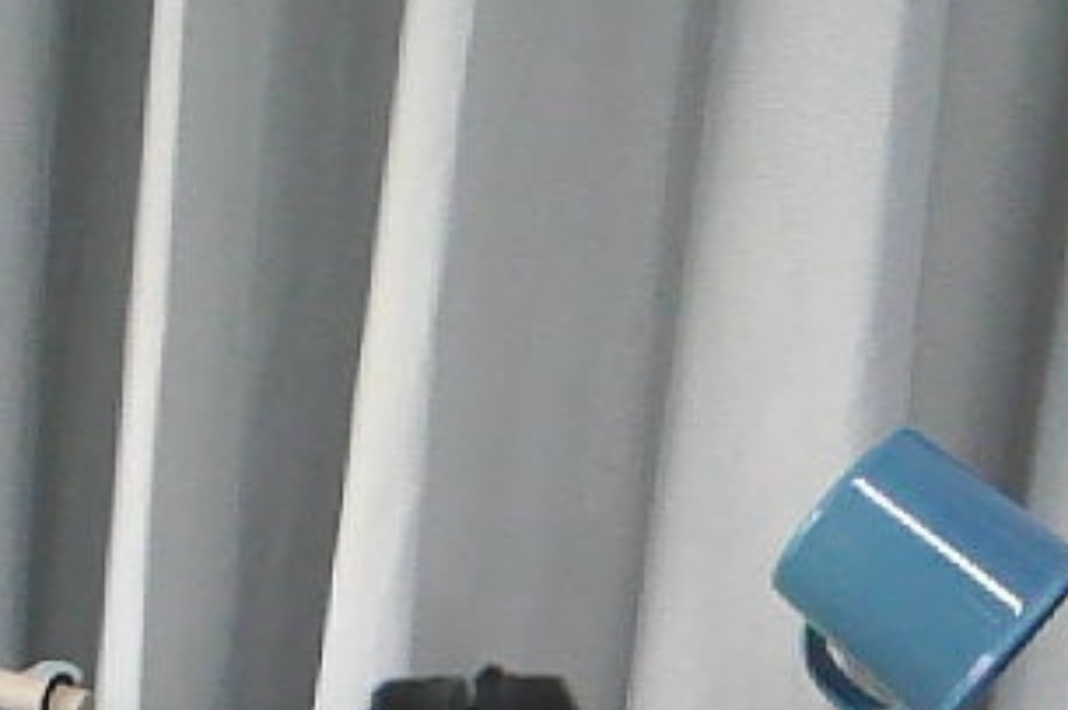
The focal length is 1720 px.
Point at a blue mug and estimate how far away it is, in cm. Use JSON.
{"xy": [922, 575], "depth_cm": 48.9}
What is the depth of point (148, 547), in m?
0.733
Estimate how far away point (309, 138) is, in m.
0.731
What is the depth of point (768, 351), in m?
0.648
